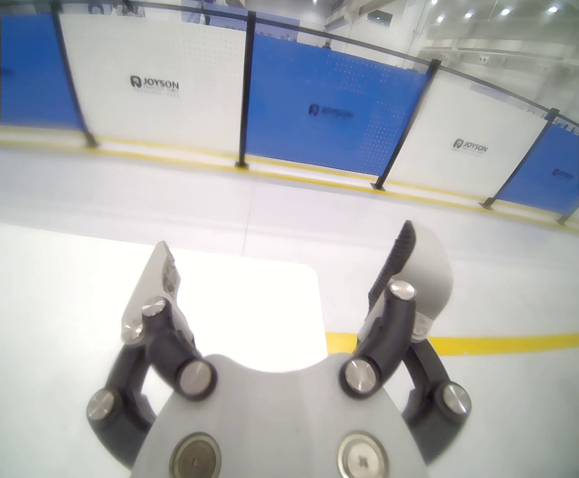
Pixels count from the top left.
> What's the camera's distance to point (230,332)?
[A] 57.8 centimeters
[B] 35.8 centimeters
B
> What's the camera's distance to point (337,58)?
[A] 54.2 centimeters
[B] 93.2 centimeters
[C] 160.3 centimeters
C
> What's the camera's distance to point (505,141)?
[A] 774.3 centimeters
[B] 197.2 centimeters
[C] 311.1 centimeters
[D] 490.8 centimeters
B
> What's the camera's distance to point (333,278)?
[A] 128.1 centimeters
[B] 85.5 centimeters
A
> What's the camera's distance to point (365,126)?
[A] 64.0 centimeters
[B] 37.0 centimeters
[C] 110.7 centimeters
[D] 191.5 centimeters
D
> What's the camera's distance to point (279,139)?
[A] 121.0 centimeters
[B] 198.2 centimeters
B
